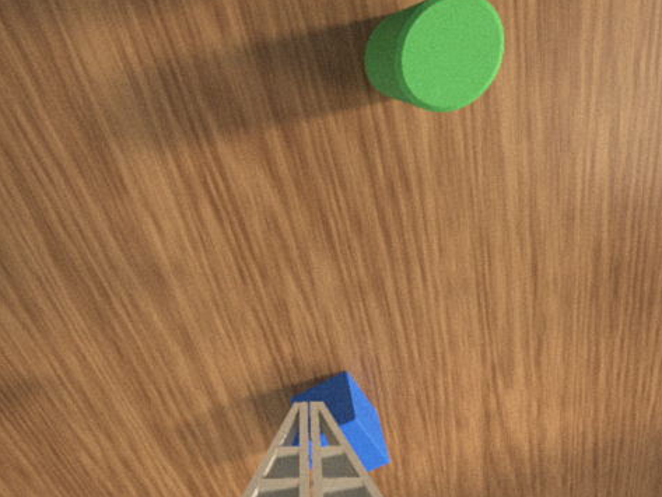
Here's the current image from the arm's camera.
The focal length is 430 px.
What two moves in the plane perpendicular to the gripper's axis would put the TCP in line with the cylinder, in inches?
right 1.1 and up 3.7
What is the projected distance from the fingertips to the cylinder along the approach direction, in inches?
0.5
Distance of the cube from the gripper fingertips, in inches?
1.7
